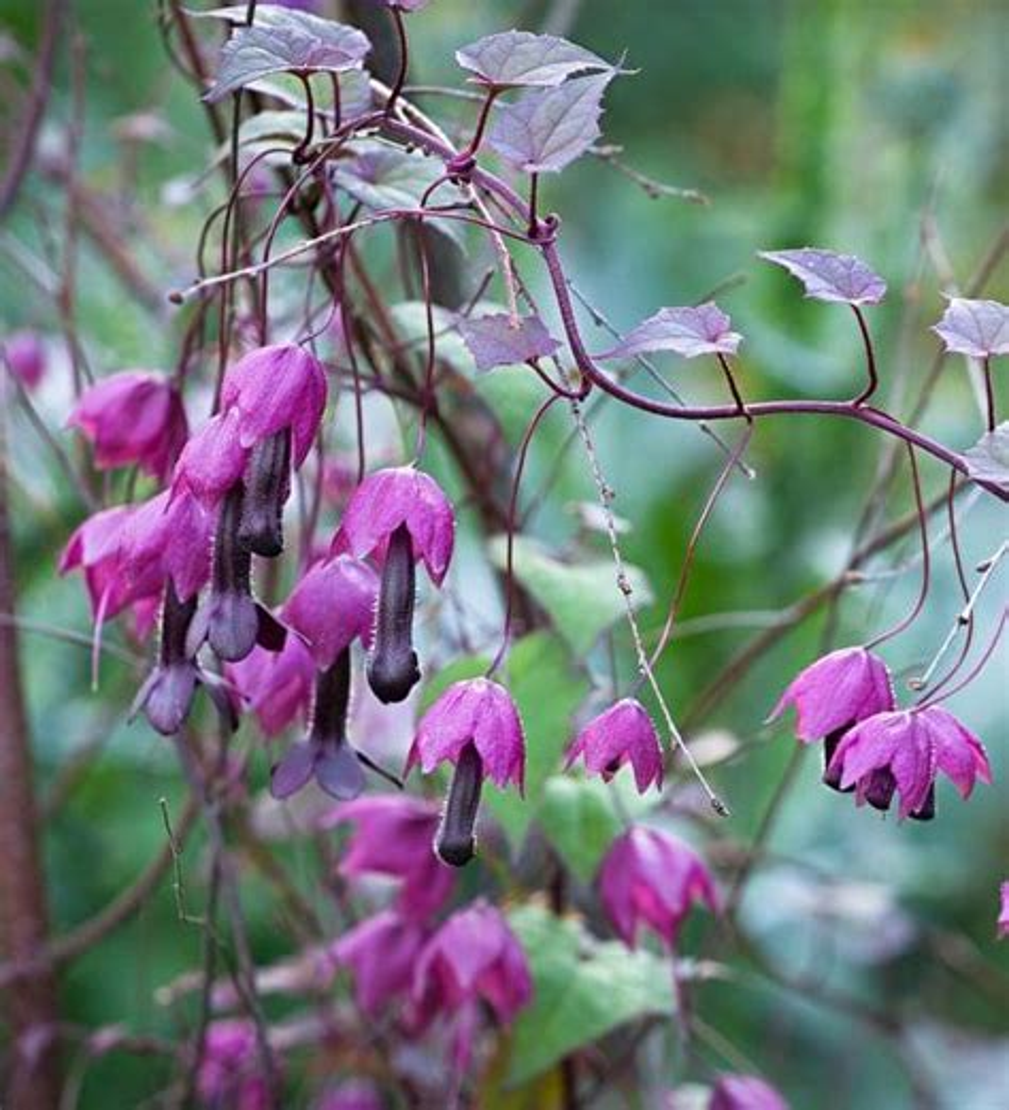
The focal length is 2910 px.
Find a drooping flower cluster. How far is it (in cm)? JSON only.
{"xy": [880, 736], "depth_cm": 75.1}
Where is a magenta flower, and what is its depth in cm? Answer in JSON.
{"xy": [399, 542], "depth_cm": 76.7}
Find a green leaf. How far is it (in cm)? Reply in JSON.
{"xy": [541, 721], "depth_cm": 99.3}
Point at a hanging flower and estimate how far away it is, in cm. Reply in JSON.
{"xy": [473, 755], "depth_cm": 77.6}
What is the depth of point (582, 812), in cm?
102.6
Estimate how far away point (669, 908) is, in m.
1.019
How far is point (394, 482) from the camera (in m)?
0.768
